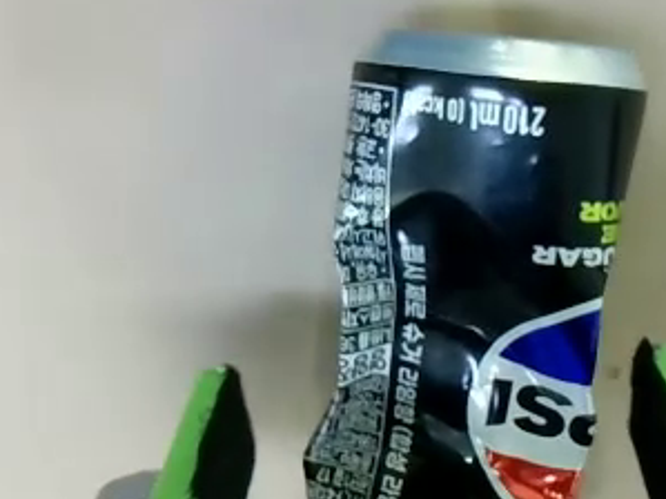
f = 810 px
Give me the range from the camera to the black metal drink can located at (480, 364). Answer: 13.2 cm.
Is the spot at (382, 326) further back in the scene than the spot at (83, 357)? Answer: No.
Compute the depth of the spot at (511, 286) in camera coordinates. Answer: 12.7 cm.
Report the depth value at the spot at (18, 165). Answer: 18.6 cm.
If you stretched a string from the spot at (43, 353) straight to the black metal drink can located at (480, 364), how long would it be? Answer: 11.8 cm.
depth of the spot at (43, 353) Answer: 19.7 cm.
